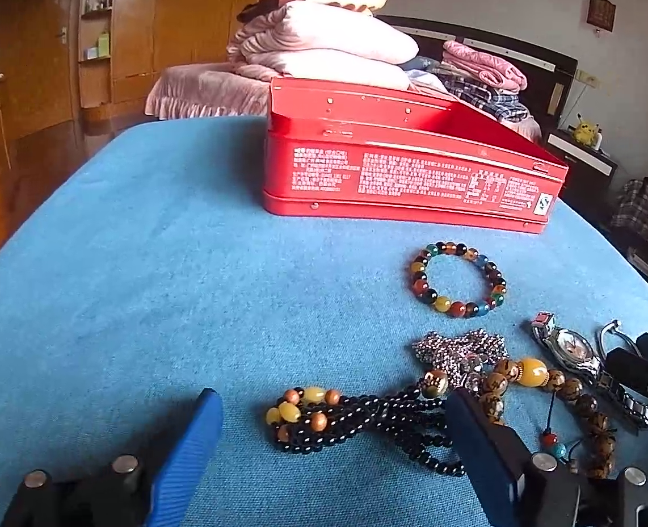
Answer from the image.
Question: Let me know the depth of pixel (185, 209).
[A] 22.8 cm [B] 47.2 cm
Answer: A

Question: Between pixel (444, 71) and pixel (321, 276), what's the distance?
[A] 94.7 cm [B] 197.4 cm
Answer: B

Question: Pixel (621, 173) vs pixel (537, 336), which is nearer the lens?
[A] pixel (537, 336) [B] pixel (621, 173)
Answer: A

